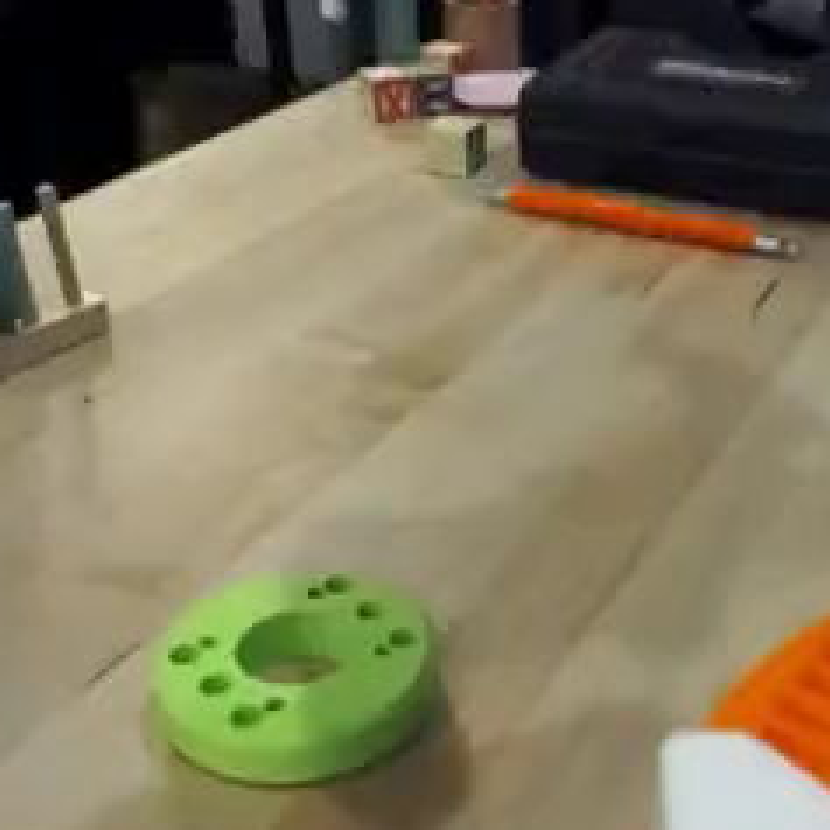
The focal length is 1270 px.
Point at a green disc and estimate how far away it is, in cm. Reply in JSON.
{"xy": [292, 695], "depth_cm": 38.9}
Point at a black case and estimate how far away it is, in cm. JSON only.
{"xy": [768, 134], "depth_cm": 75.8}
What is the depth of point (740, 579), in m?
0.480
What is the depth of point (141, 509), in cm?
50.3
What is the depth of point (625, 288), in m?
0.693
